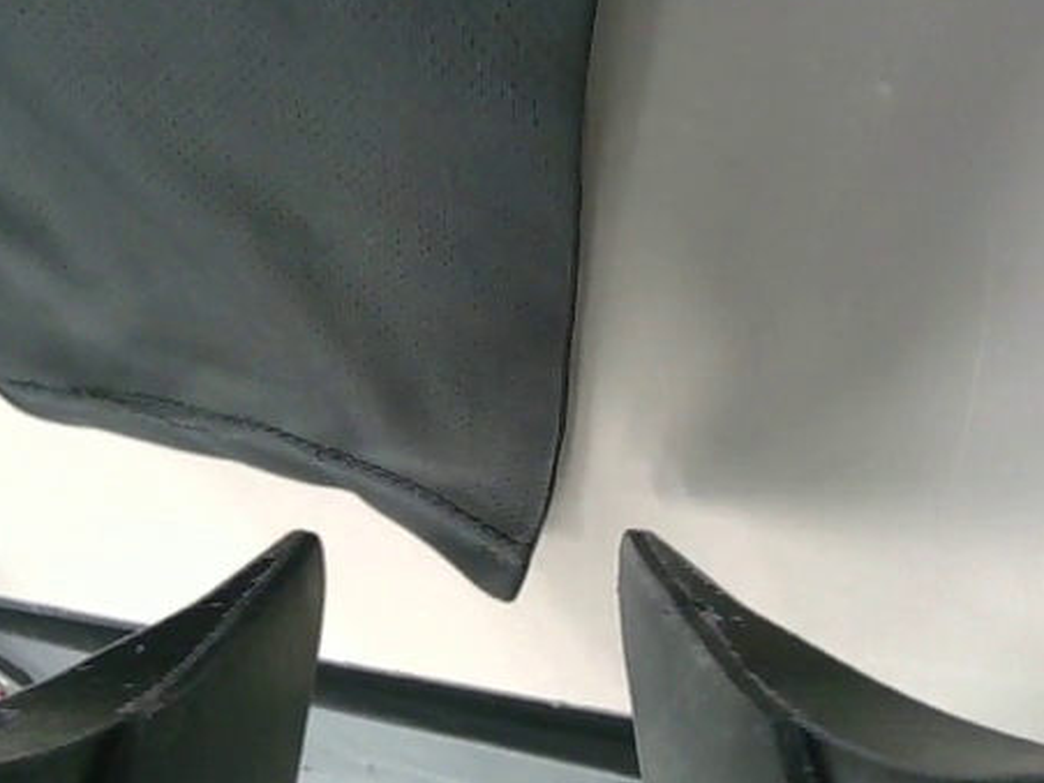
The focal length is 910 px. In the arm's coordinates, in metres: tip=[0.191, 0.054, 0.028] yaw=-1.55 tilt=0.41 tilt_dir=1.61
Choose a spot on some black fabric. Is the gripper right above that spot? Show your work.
Black fabric: at (211, 135)
Spot straight below the gripper: (511, 463)
Offset right in the image: about -0.049 m
Offset up in the image: about 0.052 m
Image right, in the arm's axes = (cos(yaw), sin(yaw)) = (cos(-1.55), sin(-1.55)) = (0.021, -1.000)
Image up, in the arm's axes = (-sin(yaw), cos(yaw)) = (1.000, 0.021)
Move = offset right * image right + offset up * image up = -0.049 * (0.021, -1.000) + 0.052 * (1.000, 0.021) = (0.051, 0.050) m
Goal = tip + move = (0.191, 0.054) + (0.051, 0.050) = (0.242, 0.104) m
Distance to move = sqrt(0.051^2 + 0.050^2) = 0.071 m
Lined up (within 0.02 m)? 0.071 >= 0.02, so no
